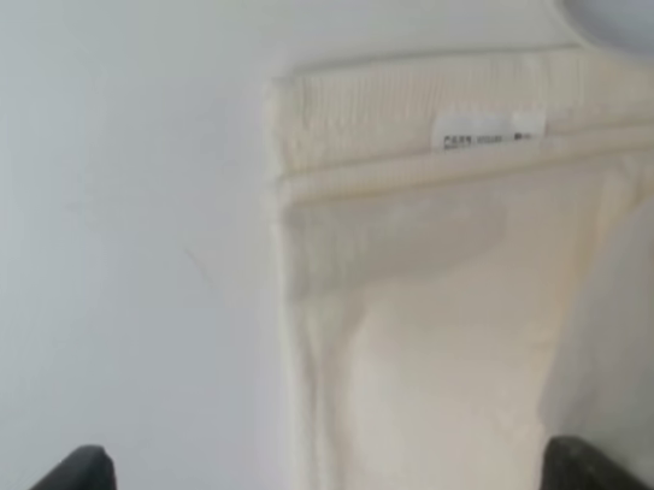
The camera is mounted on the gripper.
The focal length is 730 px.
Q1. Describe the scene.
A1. A cream cloth with a small printed white label lies on a plain, pale surface. Dark gripper tips show at the bottom corners, and a blurry pale shape covers part of the right side. Part of a rounded white object is visible at the top right.

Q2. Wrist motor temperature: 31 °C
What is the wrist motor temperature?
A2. 31 °C

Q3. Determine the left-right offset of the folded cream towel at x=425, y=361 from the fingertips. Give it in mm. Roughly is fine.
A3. 33mm right

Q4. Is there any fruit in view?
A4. No, there is no fruit in view.

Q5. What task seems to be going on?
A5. The gripper seems to be handling or folding a piece of cloth.

